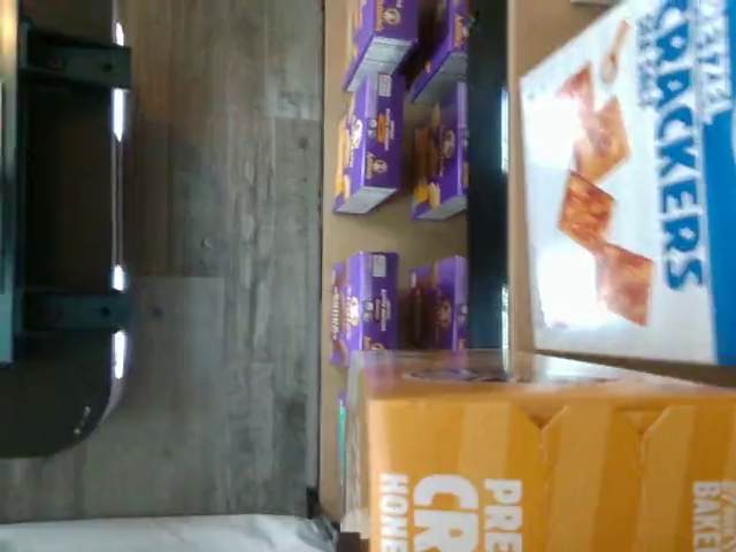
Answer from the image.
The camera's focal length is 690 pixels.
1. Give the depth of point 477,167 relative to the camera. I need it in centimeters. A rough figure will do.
~42cm
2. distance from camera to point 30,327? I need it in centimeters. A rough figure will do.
~62cm
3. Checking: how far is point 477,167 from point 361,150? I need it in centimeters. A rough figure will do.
~44cm
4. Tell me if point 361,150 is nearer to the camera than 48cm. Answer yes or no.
no
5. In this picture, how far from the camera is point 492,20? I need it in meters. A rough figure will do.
~0.40m
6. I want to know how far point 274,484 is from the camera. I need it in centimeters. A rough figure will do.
~103cm
